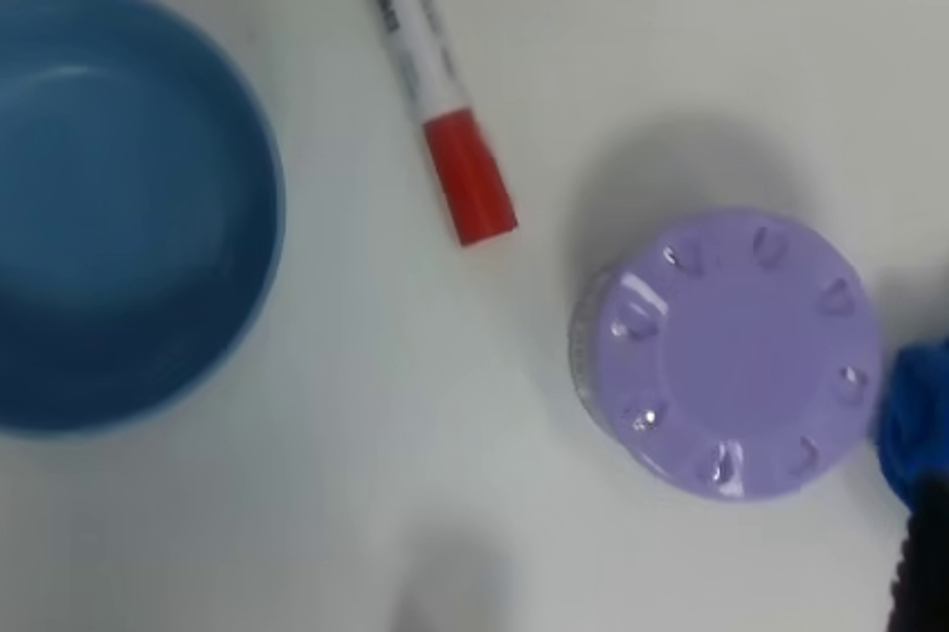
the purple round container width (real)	7.6 centimeters
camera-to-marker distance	36.9 centimeters
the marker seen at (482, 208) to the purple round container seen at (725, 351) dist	7.4 centimeters
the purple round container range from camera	35.0 centimeters
